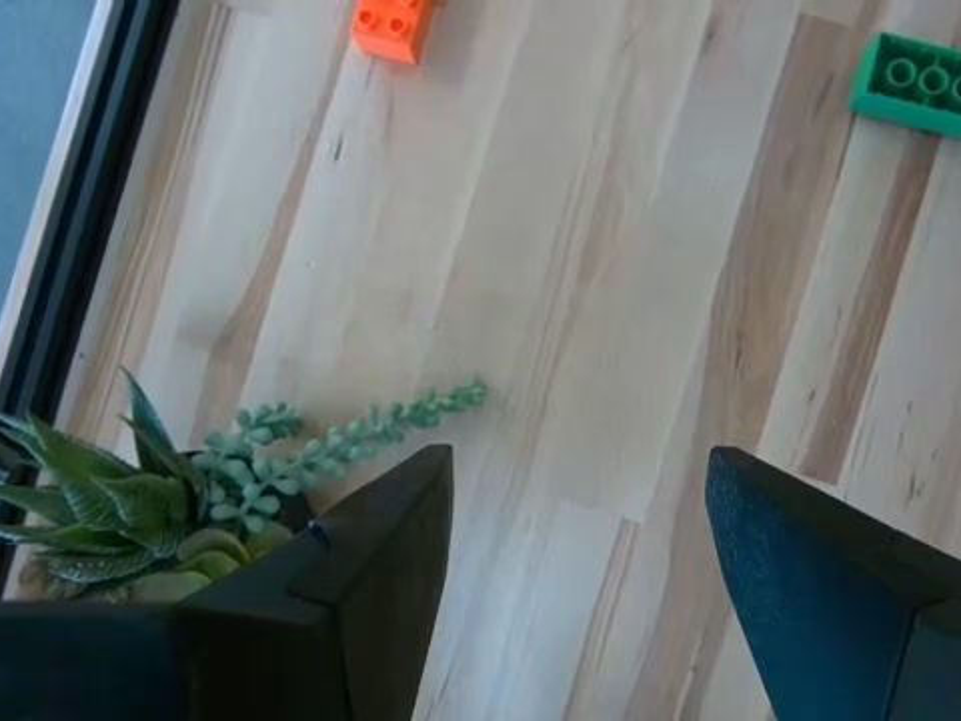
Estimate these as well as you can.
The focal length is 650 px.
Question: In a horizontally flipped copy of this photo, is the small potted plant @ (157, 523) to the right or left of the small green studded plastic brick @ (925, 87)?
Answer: right

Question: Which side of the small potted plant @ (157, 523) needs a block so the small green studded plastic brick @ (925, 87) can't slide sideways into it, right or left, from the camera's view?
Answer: right

